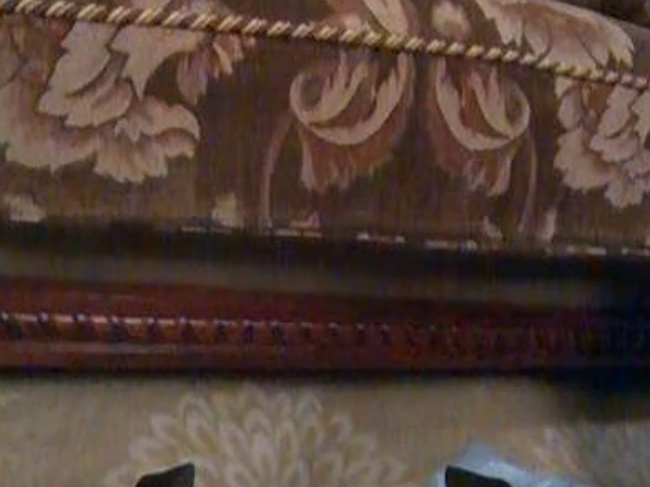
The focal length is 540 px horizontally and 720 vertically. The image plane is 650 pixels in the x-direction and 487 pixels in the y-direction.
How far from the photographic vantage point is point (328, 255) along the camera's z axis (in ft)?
2.324

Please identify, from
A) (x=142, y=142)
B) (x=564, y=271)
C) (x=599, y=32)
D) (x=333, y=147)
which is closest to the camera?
(x=142, y=142)

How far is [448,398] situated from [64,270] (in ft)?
2.050

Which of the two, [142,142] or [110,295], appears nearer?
[142,142]

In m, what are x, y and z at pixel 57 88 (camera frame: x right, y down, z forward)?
(-0.233, -0.100, 0.465)

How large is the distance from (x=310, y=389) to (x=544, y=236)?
382mm

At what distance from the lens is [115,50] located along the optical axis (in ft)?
1.569

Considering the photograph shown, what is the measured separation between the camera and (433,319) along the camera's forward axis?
31.46 inches

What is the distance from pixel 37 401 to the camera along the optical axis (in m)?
0.692

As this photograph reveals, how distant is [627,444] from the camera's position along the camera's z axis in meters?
0.963

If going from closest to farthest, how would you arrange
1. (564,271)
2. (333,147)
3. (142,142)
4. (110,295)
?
(142,142) → (333,147) → (110,295) → (564,271)

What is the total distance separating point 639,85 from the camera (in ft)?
2.274

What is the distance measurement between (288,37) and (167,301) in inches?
11.33

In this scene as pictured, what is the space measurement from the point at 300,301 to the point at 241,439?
0.549 ft

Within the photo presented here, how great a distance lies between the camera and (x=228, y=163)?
532 millimetres

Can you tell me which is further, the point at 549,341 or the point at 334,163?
the point at 549,341

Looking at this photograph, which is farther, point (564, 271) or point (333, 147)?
point (564, 271)

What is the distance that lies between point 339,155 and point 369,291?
0.740ft

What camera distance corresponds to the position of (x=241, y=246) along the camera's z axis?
667mm

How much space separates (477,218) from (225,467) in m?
0.395

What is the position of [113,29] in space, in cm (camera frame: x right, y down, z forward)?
(-18.5, -14.0, 47.6)

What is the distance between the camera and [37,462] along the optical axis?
626 mm

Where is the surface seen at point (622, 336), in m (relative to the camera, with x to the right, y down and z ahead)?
(0.512, 0.122, 0.953)
